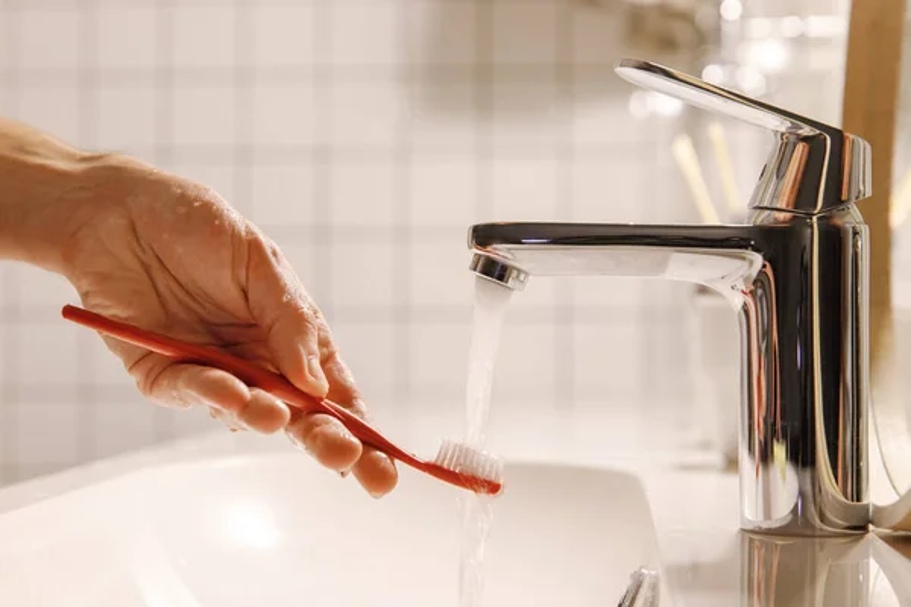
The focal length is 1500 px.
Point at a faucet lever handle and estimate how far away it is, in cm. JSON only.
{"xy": [794, 154], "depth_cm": 56.2}
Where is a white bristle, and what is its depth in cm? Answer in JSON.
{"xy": [469, 462], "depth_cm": 56.7}
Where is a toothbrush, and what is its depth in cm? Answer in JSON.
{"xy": [269, 381], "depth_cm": 58.4}
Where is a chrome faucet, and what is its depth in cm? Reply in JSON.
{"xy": [765, 296], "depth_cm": 58.1}
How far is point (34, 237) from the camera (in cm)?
64.5
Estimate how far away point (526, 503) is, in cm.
75.5
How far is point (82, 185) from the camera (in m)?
0.652
